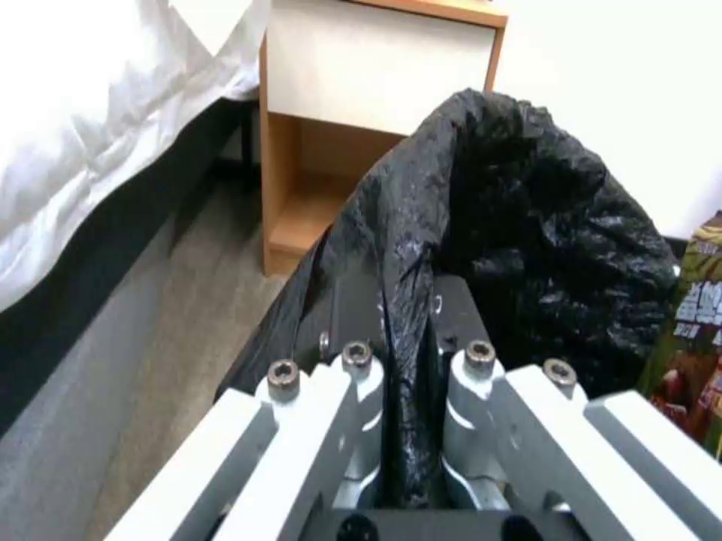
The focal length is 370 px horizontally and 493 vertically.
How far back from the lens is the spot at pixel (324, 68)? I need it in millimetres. about 602 millimetres
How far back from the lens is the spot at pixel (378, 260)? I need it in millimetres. about 121 millimetres
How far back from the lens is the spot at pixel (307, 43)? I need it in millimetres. about 589 millimetres
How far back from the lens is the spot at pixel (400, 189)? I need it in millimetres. about 126 millimetres
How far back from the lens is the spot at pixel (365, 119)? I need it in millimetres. about 630 millimetres
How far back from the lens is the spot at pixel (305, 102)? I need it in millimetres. about 630 millimetres
